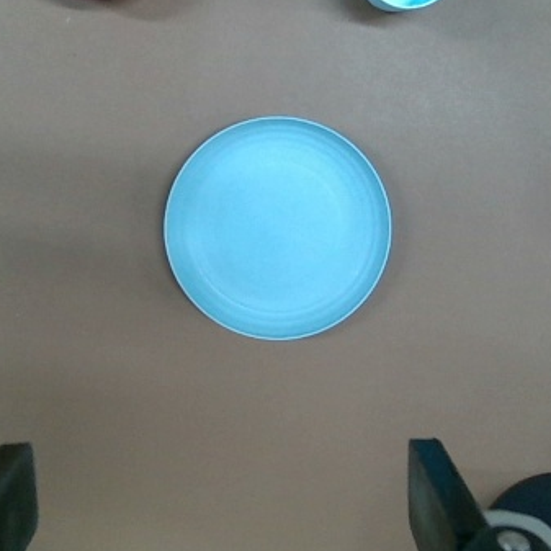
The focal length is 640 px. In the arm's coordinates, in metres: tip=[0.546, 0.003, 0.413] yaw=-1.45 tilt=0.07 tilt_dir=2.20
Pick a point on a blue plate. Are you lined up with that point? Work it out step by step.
Blue plate: at (278, 223)
Going straight down, the gripper lands at: (276, 216)
Error right in the image ≈ 0.002 m
Error up in the image ≈ -0.006 m
Image right, in the arm's axes = (cos(yaw), sin(yaw)) = (cos(-1.45), sin(-1.45)) = (0.121, -0.993)
Image up, in the arm's axes = (-sin(yaw), cos(yaw)) = (0.993, 0.121)
Move = error right × image right + error up × image up = 0.002 × (0.121, -0.993) + (-0.006) × (0.993, 0.121) = (-0.006, -0.003) m
Target = tip + move = (0.546, 0.003) + (-0.006, -0.003) = (0.540, 0.000) m
Length of the move = √((-0.006)² + (-0.003)²) = 0.007 m
Lined up (within 0.02 m)? 0.007 < 0.02, so yes
